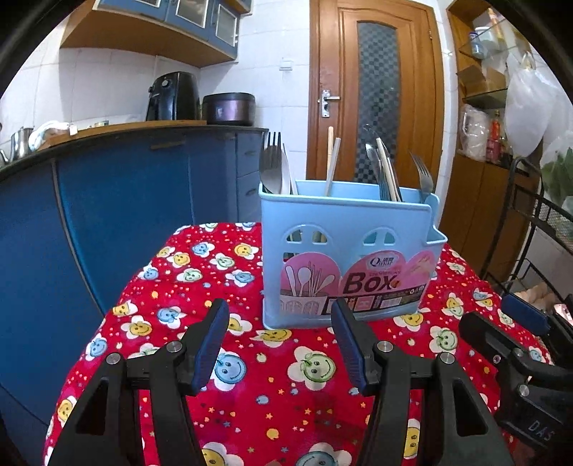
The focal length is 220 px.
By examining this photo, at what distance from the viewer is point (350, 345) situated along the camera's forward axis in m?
0.084

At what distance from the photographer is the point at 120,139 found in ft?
1.254

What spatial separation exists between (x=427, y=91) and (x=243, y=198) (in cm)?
133.8

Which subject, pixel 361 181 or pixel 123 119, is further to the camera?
pixel 361 181

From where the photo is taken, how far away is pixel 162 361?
0.063 meters

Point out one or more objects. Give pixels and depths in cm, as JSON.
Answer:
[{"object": "red flowered cloth", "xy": [287, 358], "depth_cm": 16.9}, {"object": "light-blue utensil box", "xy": [344, 257], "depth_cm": 17.3}, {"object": "wooden door", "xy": [376, 96], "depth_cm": 101.4}]

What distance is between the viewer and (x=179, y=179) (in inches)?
25.79

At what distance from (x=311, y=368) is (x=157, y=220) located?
0.611m

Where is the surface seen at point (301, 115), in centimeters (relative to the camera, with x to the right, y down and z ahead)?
(11.8, -80.0, 119.6)

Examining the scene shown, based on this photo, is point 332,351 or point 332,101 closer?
point 332,351

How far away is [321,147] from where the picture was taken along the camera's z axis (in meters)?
1.239

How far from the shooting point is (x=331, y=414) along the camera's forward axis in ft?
0.426

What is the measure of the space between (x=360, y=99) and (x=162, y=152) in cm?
113.4

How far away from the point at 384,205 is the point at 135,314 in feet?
0.929

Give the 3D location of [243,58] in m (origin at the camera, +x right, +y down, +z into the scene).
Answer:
(-0.259, -1.248, 1.068)

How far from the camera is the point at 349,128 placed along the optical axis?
45.10 inches

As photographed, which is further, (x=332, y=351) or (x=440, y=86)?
(x=440, y=86)

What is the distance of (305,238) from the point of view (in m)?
0.167
